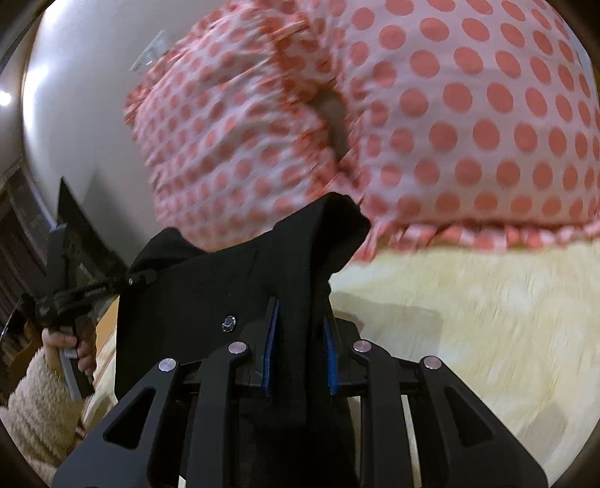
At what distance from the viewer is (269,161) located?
0.307 meters

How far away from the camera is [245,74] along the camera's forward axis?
0.847 ft

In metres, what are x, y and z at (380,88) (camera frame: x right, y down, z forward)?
(0.082, -0.157, 0.185)

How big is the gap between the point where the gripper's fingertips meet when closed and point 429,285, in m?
0.142

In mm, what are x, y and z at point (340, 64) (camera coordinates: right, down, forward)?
(49, -212, 211)

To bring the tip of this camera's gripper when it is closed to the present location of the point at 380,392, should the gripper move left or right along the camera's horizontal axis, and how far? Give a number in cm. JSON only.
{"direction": "right", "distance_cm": 2.3}

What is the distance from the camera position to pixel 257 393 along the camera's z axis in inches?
2.50

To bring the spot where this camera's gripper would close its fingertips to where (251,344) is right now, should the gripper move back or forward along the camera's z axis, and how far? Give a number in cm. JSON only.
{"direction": "back", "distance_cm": 4.7}

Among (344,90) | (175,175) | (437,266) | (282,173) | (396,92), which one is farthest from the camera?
(175,175)

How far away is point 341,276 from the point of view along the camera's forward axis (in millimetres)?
259

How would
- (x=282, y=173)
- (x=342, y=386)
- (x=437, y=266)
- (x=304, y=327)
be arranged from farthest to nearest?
(x=282, y=173) > (x=437, y=266) > (x=304, y=327) > (x=342, y=386)

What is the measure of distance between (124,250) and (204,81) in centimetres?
113.5

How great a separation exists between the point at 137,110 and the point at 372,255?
622mm

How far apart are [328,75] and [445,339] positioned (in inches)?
13.44

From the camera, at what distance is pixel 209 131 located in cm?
31.3

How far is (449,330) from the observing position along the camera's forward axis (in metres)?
0.154

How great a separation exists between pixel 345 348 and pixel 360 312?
142 millimetres

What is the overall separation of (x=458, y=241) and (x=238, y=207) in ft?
1.000

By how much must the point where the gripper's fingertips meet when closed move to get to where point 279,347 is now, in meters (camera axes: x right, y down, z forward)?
(-0.010, 0.008, -0.037)

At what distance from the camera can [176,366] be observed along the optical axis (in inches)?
2.53

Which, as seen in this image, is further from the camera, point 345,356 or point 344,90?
point 344,90

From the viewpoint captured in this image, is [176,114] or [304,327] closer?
[304,327]

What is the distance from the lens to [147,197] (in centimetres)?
67.1

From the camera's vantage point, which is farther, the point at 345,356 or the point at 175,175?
the point at 175,175

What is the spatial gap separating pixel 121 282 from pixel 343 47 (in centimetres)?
37.4

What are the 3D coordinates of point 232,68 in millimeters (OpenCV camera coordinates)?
(-97, -256, 256)

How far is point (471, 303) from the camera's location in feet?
0.523
